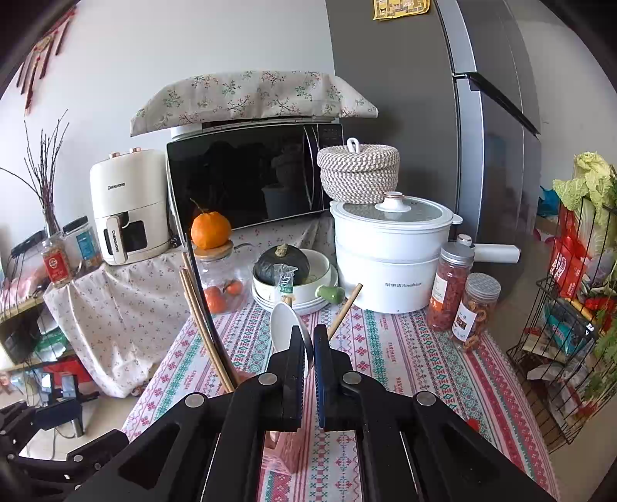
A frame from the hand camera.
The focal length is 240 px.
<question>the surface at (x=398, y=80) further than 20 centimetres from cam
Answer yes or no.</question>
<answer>yes</answer>
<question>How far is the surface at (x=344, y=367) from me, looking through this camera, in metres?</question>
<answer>Its depth is about 0.091 metres.</answer>
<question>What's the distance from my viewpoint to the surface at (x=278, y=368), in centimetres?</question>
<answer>It's 8.9 centimetres away.</answer>
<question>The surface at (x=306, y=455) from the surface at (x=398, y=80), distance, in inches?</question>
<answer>~34.0 inches</answer>
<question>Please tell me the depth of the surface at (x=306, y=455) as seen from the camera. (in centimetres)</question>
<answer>Approximately 21.3 centimetres.</answer>
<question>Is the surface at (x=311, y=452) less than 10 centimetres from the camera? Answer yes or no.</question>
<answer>no</answer>
